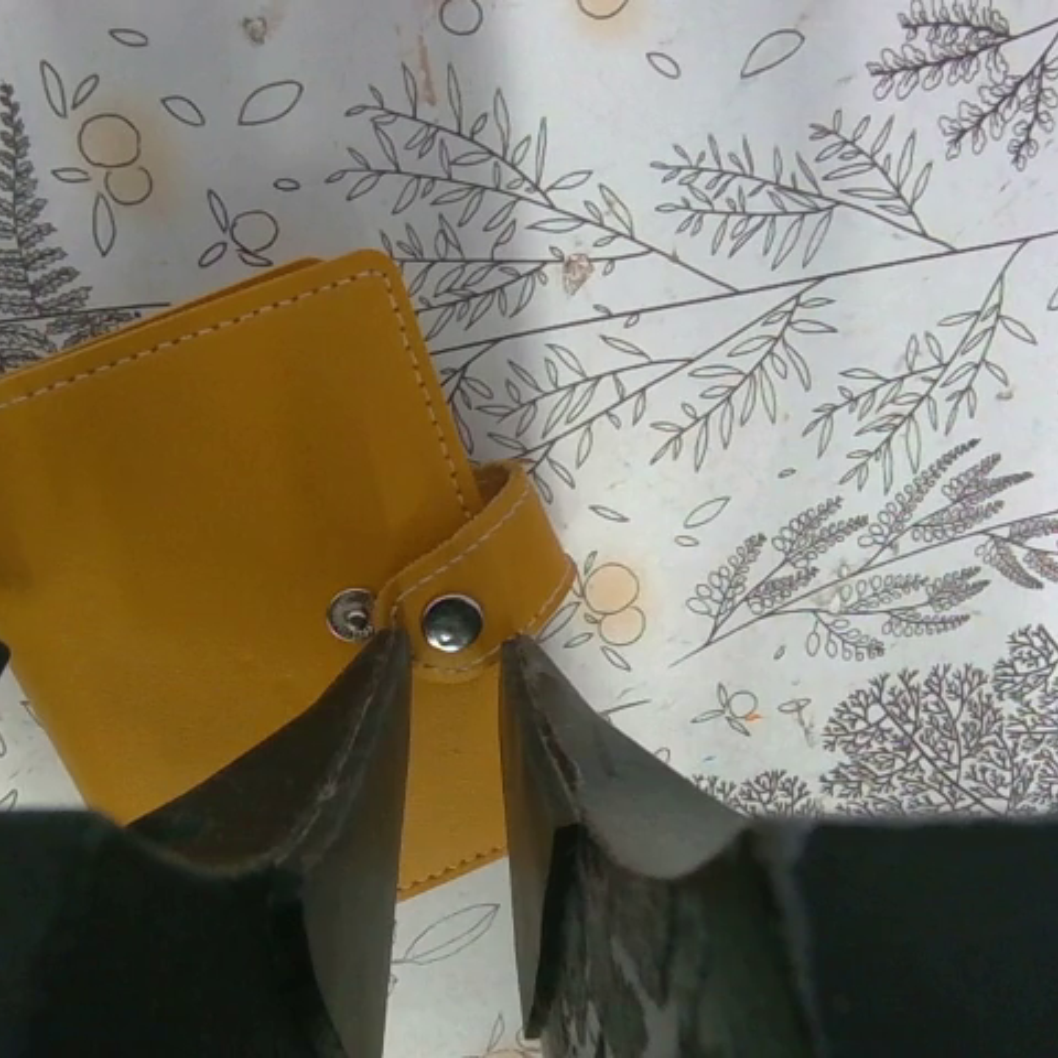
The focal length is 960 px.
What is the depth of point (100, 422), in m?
0.14
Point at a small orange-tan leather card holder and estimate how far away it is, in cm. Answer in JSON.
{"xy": [199, 474], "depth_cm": 13.9}
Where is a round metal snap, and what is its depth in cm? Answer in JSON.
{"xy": [452, 616], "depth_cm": 14.9}
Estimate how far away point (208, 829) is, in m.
0.07
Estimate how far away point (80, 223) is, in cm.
14.4
